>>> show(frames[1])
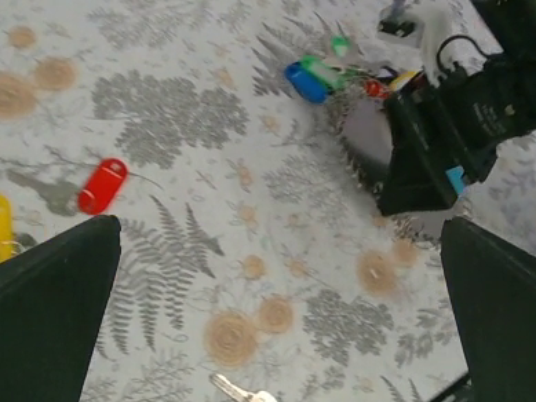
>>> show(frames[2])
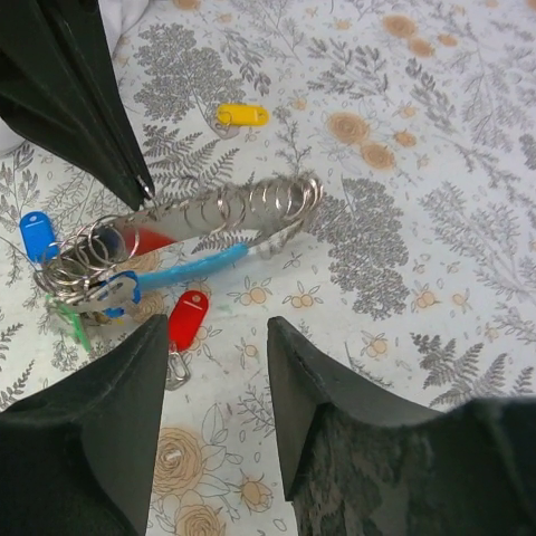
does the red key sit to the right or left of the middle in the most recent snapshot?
left
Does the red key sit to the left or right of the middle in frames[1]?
left
